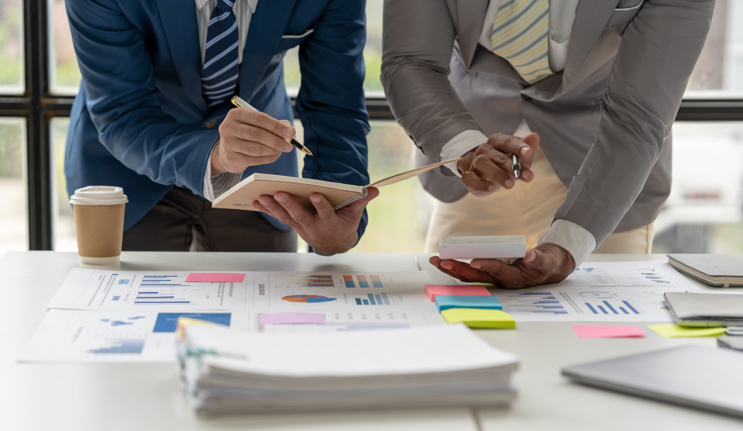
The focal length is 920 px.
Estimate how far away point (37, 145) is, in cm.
220.5
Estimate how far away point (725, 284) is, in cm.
126.6
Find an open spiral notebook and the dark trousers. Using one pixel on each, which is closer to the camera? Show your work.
Open spiral notebook: pixel (305, 189), depth ~ 121.7 cm
Dark trousers: pixel (203, 227), depth ~ 164.8 cm
Depths: 121.7 < 164.8
Answer: open spiral notebook
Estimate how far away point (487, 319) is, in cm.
108.3
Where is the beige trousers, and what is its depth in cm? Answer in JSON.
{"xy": [521, 215], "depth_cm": 163.2}
